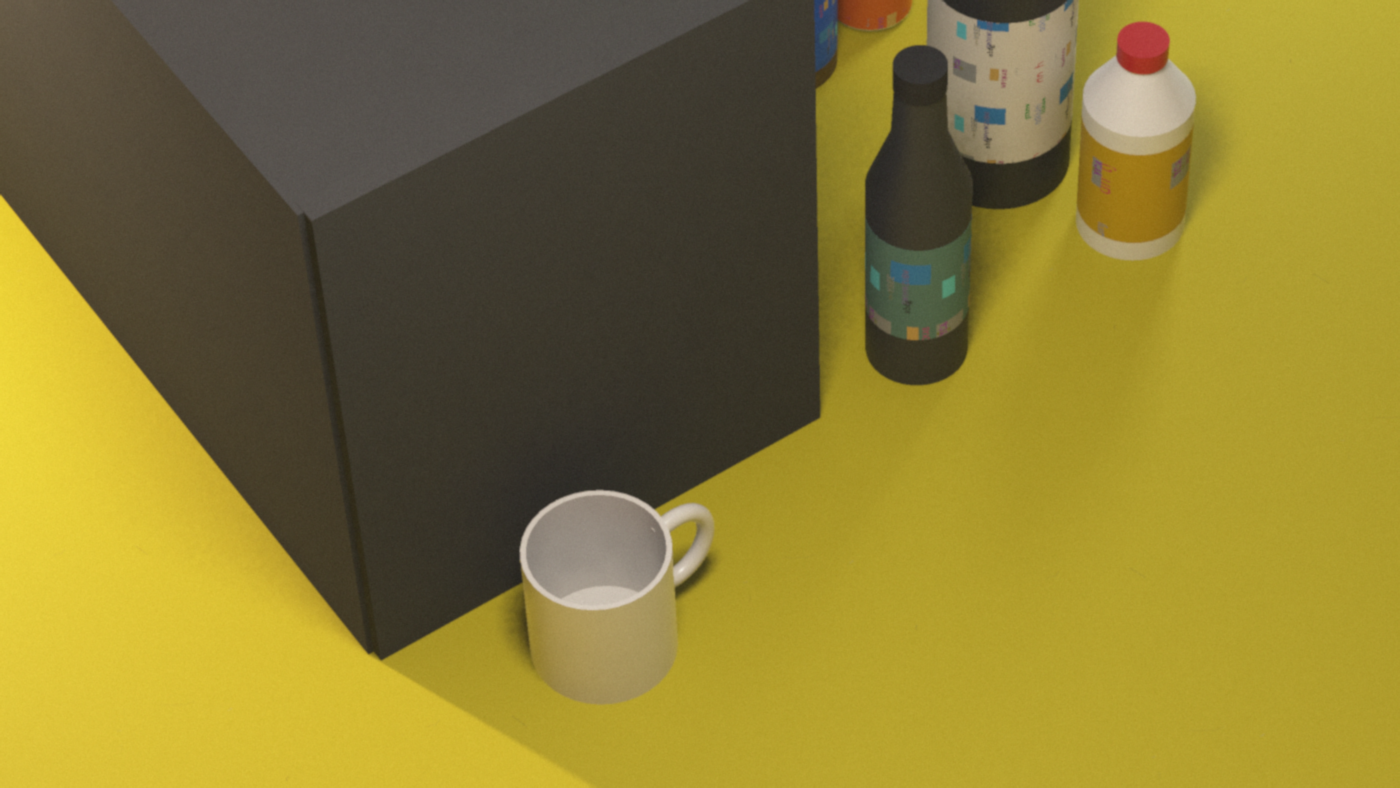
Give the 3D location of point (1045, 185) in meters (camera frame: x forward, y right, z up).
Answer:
(2.365, 0.208, 0.125)

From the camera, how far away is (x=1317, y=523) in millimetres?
2203

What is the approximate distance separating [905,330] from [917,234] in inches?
3.20

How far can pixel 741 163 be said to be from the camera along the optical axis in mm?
2066

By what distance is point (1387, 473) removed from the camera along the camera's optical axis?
2225mm

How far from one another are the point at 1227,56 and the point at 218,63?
0.745m

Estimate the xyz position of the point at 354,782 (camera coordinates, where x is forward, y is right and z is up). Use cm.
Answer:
(210.9, -18.5, -20.8)

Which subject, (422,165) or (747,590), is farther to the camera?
(747,590)

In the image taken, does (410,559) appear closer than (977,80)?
Yes

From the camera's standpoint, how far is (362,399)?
2.005 meters

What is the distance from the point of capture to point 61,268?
2.356 meters

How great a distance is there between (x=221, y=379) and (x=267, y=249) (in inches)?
8.19

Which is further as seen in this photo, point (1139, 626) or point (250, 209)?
point (1139, 626)

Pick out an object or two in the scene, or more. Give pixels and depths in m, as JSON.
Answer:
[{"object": "bottle", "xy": [918, 232], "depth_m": 2.180}]

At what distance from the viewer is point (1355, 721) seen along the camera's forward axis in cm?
211.4

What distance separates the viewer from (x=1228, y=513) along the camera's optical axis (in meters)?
2.209

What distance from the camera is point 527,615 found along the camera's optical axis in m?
2.127

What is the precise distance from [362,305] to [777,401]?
348 mm
